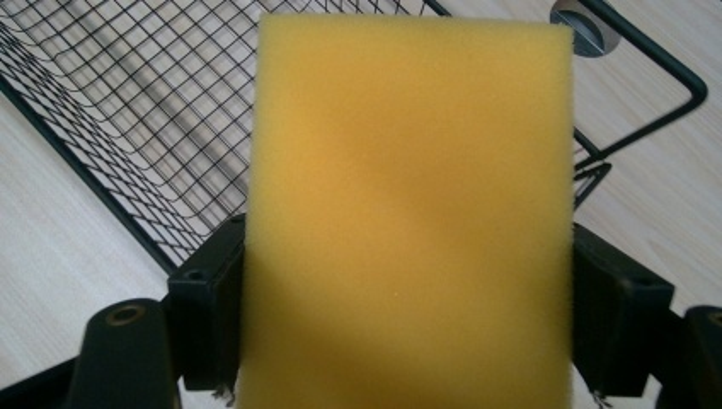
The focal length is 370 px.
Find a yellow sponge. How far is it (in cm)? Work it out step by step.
Location: (409, 212)
Edge pixels: (249, 211), (571, 211)
Span in the image = 571 - 249 = 322 px
Physical span ≈ 6.5 cm
Depth = focal length * physical span / span in the image = 370 * 6.5 / 322 = 7.5 cm
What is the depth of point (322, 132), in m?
0.07
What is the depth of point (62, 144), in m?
0.13
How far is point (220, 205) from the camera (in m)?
0.21
